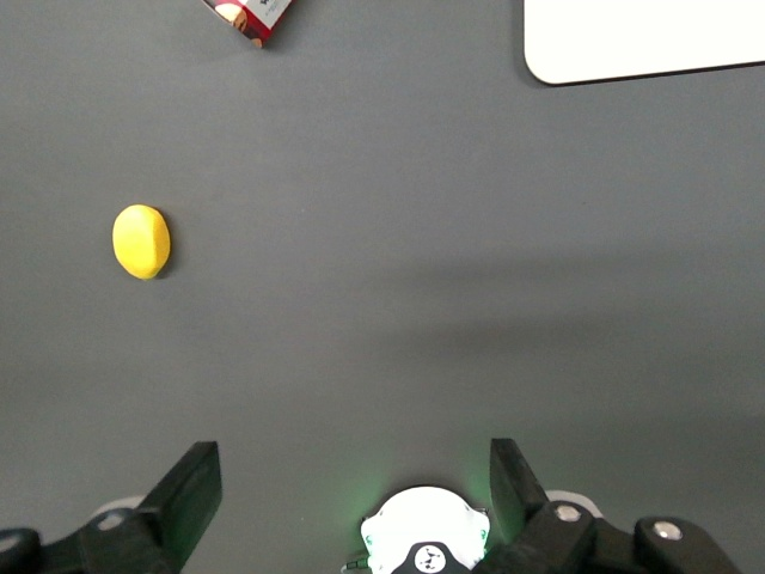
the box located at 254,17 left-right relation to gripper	Left
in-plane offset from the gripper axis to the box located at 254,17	4.4in to the left and 10.4in up
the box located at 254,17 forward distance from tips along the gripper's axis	12.8in
